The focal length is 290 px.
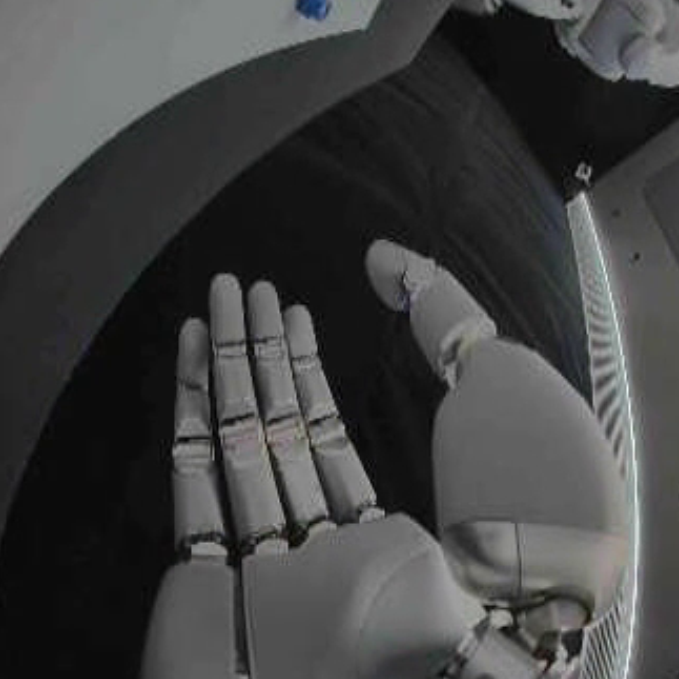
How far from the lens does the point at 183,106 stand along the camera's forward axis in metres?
0.152

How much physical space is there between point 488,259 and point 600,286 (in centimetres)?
176.4

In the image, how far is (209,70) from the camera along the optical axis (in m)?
0.146

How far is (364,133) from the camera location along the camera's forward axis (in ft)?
3.114

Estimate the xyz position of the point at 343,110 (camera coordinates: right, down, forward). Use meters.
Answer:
(-0.006, -0.689, 0.945)

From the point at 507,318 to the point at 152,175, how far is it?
113.7 centimetres

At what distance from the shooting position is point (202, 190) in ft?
0.830

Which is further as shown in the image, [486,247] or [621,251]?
[621,251]

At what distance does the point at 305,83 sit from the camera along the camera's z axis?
0.935ft

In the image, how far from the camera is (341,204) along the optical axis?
0.772 m

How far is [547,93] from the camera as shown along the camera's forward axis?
83.32 inches

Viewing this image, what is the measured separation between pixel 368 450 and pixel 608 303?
2395 millimetres

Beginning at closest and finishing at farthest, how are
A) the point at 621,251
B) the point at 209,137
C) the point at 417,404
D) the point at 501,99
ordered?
the point at 209,137 < the point at 417,404 < the point at 621,251 < the point at 501,99

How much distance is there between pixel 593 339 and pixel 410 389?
1888mm

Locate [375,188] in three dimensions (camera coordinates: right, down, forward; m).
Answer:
(0.106, -0.393, 0.865)

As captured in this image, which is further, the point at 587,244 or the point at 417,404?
the point at 587,244

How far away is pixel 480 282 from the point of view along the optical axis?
3.173 feet

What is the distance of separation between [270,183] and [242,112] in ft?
1.645

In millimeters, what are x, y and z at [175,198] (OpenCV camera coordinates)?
(-144, -96, 216)

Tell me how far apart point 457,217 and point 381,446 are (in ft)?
2.762

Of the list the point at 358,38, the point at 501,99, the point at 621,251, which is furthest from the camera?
the point at 501,99

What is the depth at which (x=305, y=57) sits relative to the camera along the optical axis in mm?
241

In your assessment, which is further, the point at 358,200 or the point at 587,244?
the point at 587,244
